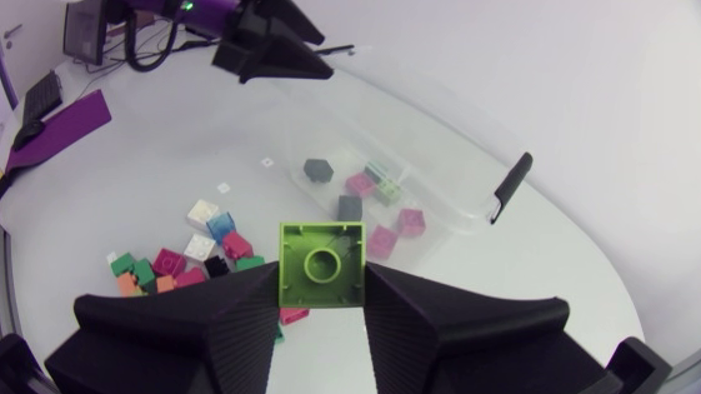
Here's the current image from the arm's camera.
If I drew a straight line from the spot at (x=235, y=29) to the lime brick at (x=321, y=264), how long would it be?
7 in
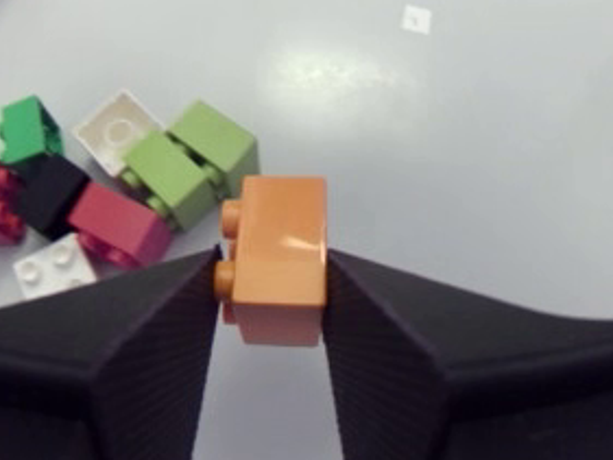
If I drew a straight line from the orange brick at (x=282, y=258) to the spot at (x=583, y=269), how long would it be?
7 in
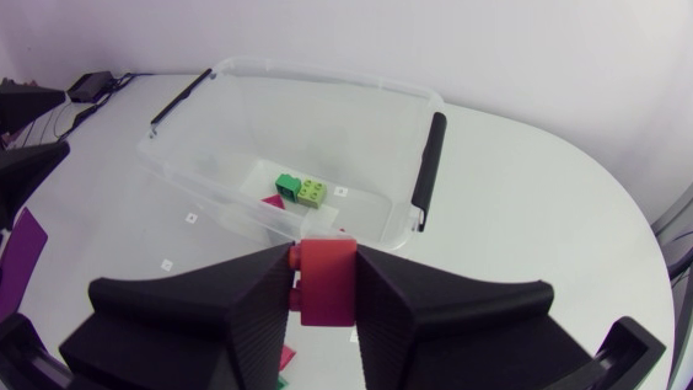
If I drew a straight line from the container at (x=324, y=79) to the red brick at (x=329, y=288), how long would it be?
10 in
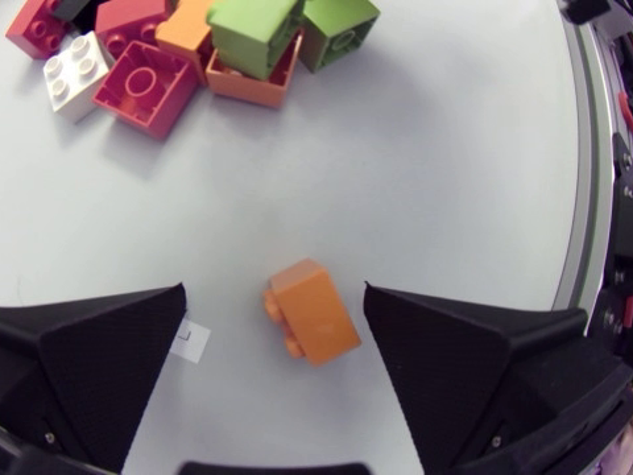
If I drew a straight line from the orange brick at (x=314, y=314) to the spot at (x=274, y=215), how long would it be?
2 in
